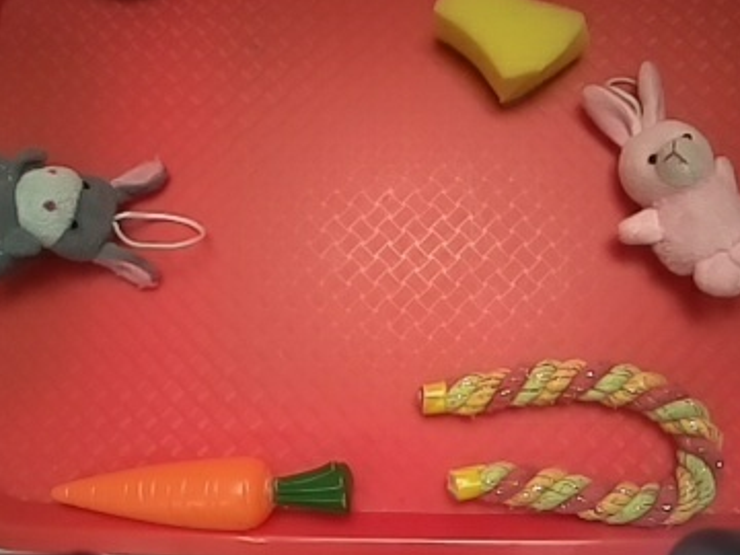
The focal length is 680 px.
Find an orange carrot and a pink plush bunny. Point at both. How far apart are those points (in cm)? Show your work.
Orange carrot: pixel (190, 492), depth ≈ 28.5 cm
Pink plush bunny: pixel (683, 190), depth ≈ 28.5 cm
Offset across the image ≈ 24.6 cm
Depth offset = 28.5 - 28.5 = 0.0 cm
Distance = √(offset across the image² + depth offset²) = √(24.6² + 0.0²) = 24.6 cm
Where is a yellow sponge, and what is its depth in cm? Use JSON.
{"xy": [508, 33], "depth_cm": 29.6}
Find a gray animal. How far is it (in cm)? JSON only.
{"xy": [58, 220], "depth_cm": 27.7}
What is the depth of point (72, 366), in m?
0.309
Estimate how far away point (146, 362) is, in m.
0.308
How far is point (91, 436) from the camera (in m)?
0.305
